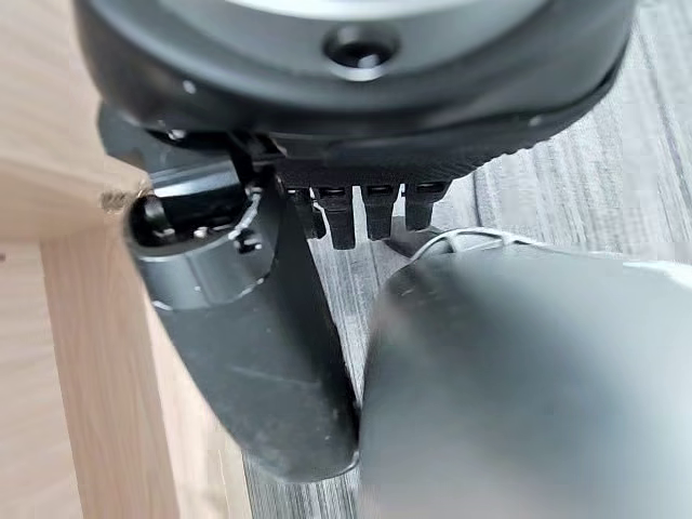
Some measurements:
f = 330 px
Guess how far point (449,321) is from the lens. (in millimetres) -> 106 millimetres
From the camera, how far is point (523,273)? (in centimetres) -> 11.7 centimetres
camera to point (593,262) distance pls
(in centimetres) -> 11.0 centimetres
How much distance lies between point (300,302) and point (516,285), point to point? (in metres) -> 0.078 metres
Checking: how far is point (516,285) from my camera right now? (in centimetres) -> 11.2 centimetres
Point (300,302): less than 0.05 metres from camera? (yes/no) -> No
